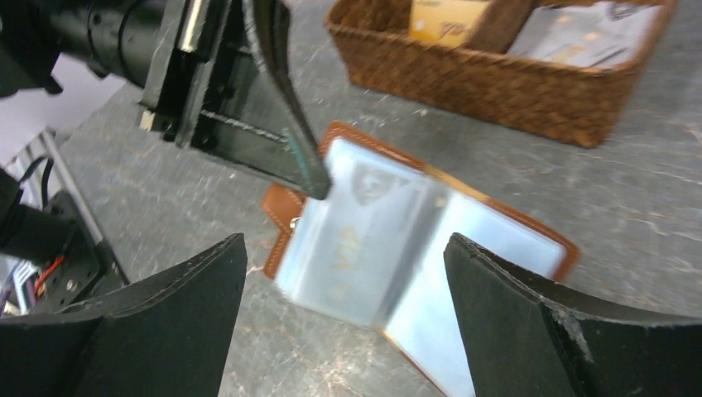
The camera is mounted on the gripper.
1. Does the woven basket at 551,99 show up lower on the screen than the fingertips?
no
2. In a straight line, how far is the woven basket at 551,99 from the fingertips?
20.2 cm
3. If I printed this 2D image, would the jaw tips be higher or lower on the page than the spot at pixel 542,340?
higher
